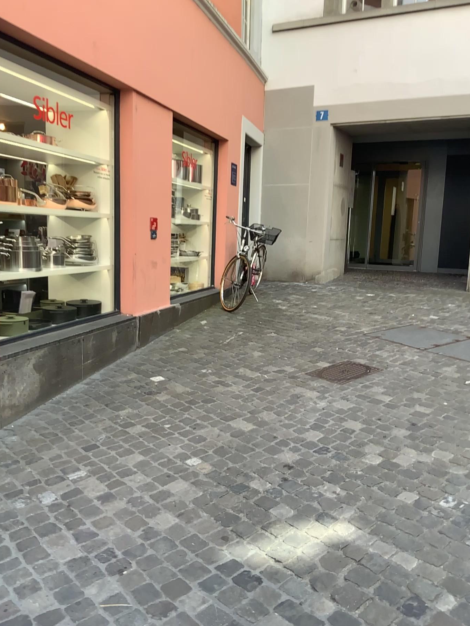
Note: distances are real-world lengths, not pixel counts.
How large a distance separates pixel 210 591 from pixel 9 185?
2.90 metres

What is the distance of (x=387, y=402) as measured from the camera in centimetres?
357

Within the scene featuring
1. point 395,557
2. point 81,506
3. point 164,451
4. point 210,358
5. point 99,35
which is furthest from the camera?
point 210,358

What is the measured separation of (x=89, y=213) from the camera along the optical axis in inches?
187

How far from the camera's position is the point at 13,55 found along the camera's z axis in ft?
11.6

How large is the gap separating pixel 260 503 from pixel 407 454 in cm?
88

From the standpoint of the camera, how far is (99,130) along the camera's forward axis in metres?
4.71

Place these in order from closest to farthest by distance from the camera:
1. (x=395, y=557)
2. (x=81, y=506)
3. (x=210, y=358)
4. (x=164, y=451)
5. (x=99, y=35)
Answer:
(x=395, y=557) → (x=81, y=506) → (x=164, y=451) → (x=99, y=35) → (x=210, y=358)

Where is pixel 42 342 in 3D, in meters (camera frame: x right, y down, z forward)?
(-1.27, 0.20, 3.66)

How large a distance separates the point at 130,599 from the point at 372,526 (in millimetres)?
987

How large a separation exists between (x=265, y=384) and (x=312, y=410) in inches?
22.9

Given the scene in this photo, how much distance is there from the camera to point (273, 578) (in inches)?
77.2

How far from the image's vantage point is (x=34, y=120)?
143 inches

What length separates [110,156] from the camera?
466 centimetres

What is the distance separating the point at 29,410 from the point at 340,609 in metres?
2.40

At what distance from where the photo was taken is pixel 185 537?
7.27ft

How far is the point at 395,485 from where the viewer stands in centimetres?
255

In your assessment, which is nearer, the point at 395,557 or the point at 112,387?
the point at 395,557

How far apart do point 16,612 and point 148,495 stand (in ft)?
2.57

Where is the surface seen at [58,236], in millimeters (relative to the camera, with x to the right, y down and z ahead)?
(-1455, -626, 4548)

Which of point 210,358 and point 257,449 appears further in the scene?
point 210,358

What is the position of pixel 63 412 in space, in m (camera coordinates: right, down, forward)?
(-1.09, 0.63, 3.50)

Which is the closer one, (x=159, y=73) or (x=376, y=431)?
(x=376, y=431)
